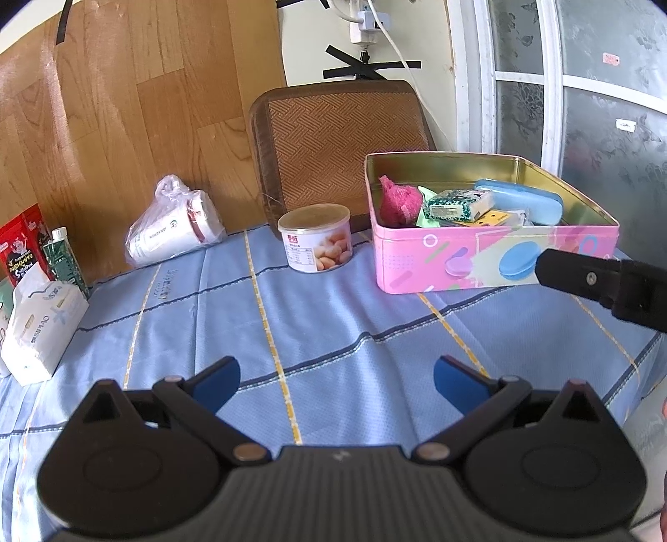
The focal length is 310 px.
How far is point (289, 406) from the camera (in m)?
0.21
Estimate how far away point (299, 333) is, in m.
0.27
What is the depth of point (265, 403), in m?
0.22
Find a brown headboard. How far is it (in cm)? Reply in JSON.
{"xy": [146, 91], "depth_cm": 37.1}
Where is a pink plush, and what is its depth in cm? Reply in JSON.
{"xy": [401, 202], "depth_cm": 38.1}
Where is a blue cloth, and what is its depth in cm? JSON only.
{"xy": [357, 350], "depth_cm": 24.8}
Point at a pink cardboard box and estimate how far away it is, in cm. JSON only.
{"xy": [466, 257], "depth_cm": 27.3}
